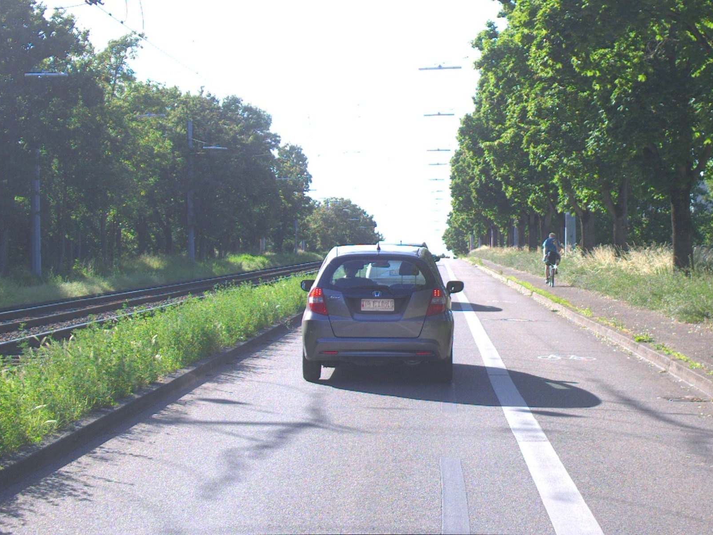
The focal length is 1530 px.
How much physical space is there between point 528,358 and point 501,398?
537cm

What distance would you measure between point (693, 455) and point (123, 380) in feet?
16.7

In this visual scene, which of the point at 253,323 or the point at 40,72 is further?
the point at 40,72

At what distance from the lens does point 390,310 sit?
51.9 feet

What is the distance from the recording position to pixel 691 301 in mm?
28932

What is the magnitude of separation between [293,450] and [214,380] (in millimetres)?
5635

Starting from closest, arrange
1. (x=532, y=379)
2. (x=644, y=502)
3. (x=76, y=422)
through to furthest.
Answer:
(x=644, y=502)
(x=76, y=422)
(x=532, y=379)

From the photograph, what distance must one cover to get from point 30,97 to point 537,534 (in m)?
57.8

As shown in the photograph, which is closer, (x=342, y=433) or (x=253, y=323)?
(x=342, y=433)

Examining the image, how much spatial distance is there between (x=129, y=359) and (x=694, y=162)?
967 inches

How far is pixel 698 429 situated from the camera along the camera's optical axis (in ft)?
42.2

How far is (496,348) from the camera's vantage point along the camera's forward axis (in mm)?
22373

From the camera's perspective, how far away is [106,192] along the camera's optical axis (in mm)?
76871

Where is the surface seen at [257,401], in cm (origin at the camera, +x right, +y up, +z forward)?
(-97, -129, 1488)

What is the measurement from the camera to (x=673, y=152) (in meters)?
37.4

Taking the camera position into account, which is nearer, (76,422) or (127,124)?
(76,422)

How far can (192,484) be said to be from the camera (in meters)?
9.68

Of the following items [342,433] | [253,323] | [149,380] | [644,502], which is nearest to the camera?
[644,502]

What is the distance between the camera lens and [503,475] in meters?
10.3

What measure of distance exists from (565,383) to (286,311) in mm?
10084

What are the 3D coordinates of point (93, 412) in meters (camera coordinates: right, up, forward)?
(-2.09, -1.14, 12.14)

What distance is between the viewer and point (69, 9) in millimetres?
67138

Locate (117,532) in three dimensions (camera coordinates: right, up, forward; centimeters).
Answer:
(-129, -141, 824)
